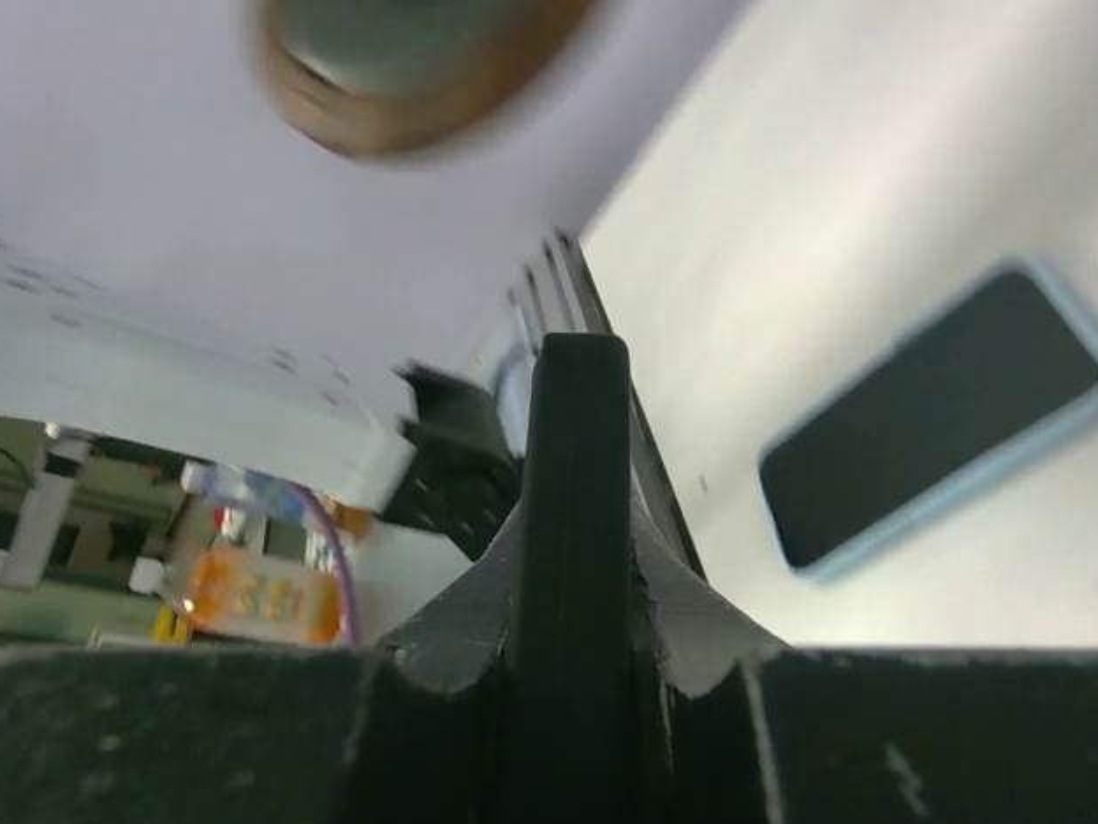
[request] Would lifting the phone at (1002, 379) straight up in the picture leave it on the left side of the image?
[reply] no
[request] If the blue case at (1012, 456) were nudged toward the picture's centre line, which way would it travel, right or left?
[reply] left
